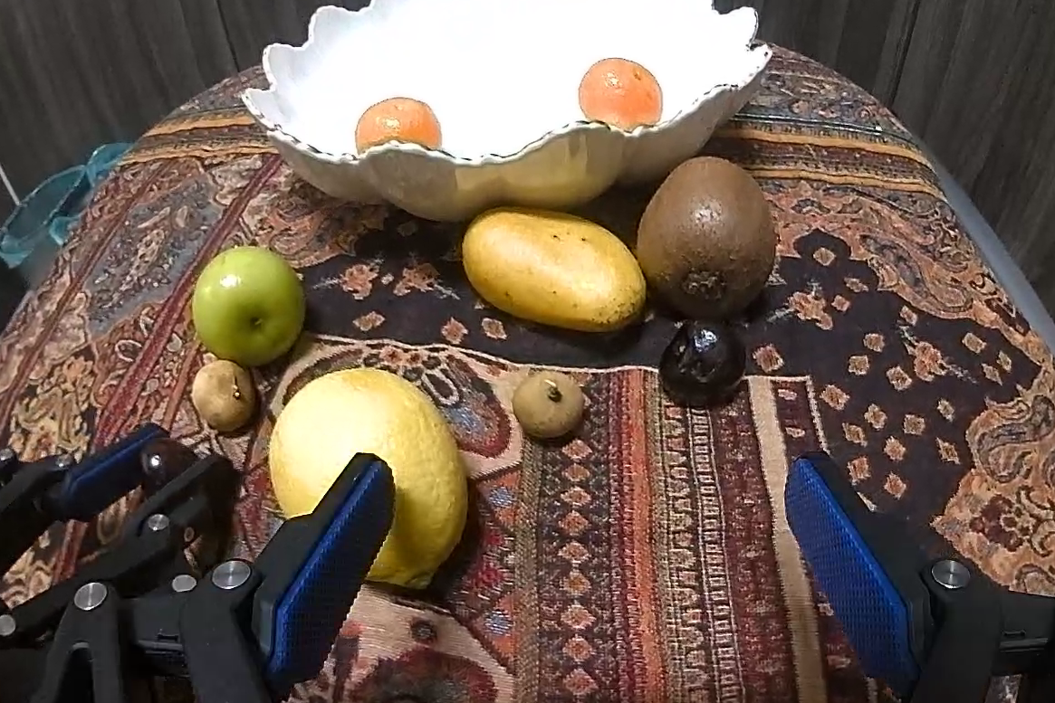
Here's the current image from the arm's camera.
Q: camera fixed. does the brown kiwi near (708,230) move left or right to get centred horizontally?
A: left
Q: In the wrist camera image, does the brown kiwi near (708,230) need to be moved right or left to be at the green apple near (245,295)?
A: left
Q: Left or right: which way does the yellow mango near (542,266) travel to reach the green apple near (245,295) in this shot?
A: left
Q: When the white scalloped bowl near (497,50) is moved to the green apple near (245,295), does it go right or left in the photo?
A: left
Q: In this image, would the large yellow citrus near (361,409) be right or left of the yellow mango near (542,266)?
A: left
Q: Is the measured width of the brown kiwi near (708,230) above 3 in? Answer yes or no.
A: no
